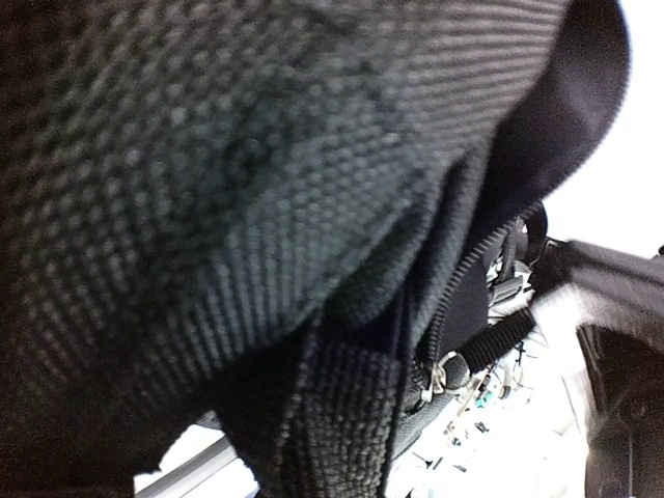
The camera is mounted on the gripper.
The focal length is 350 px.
- Report the point-to-point distance between the spot at column 599, row 425 and the spot at column 603, row 296. (Unit: centimeters)
- 5.5 cm
- How far do you reckon the spot at column 480, row 430 is from the spot at column 598, row 293 (centimeters)?
- 311.3 cm
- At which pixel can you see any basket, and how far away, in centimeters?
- Not in view
- What's the straight distance from the webbing strap seen at column 342, row 416 over to the spot at column 337, row 399 (centimeters)?
- 0.3 cm
